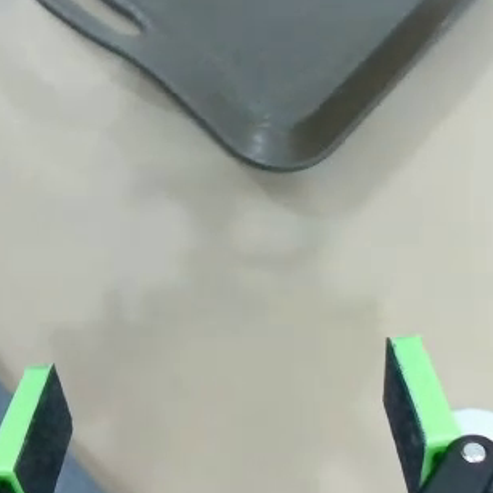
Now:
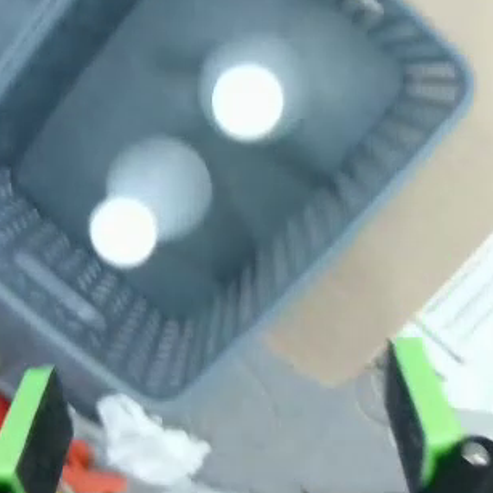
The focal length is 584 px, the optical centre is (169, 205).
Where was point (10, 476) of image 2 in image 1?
on the gripper
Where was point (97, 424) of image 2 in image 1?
out of view
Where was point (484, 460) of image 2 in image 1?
on the gripper
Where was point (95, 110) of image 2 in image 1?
out of view
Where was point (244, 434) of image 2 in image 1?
out of view
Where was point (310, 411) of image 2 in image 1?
out of view
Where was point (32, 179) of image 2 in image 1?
out of view
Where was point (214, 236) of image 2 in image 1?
out of view
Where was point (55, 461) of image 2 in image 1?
on the gripper
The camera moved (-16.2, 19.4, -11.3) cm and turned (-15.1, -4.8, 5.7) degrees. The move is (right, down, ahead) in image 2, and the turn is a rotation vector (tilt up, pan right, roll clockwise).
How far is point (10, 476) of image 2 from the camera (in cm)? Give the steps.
Match in image 1: it moves with the camera, so can't triangulate
Estimated depth ≈ 10.1 cm
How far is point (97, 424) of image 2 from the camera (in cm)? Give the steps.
Match in image 1: out of view, so can't triangulate
Estimated depth ≈ 152.1 cm
